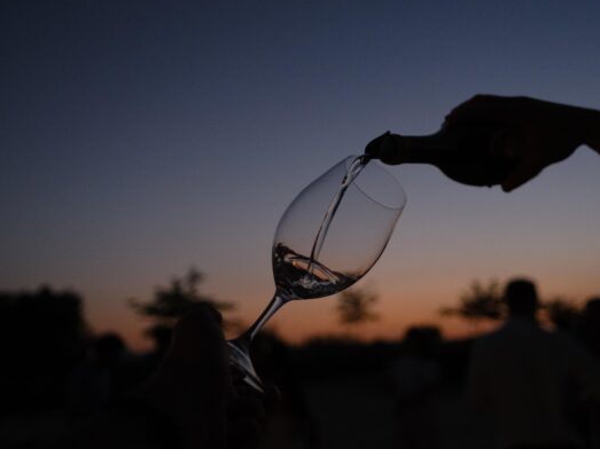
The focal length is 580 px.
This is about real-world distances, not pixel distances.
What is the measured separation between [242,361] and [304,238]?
31 centimetres

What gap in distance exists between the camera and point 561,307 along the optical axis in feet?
165

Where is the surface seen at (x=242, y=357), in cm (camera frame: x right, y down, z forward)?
(-12, 28, 124)

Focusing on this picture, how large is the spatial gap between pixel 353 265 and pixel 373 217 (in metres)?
0.12

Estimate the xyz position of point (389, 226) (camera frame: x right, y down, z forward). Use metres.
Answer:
(0.21, 0.00, 1.38)

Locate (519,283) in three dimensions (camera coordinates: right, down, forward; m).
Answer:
(1.87, 0.50, 4.85)

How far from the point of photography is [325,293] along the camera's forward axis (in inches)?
56.0

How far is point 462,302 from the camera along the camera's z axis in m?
51.6

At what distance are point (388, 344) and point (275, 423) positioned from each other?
2889 cm

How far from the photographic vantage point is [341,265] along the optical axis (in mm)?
1350

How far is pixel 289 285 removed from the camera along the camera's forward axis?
4.59 feet

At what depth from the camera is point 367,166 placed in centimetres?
138

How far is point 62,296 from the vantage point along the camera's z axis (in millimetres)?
43200

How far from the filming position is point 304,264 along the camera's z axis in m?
1.35

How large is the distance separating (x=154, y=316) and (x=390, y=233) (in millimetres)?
41632

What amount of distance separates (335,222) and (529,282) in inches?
159

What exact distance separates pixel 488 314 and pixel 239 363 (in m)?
51.7

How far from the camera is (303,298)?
1.44m
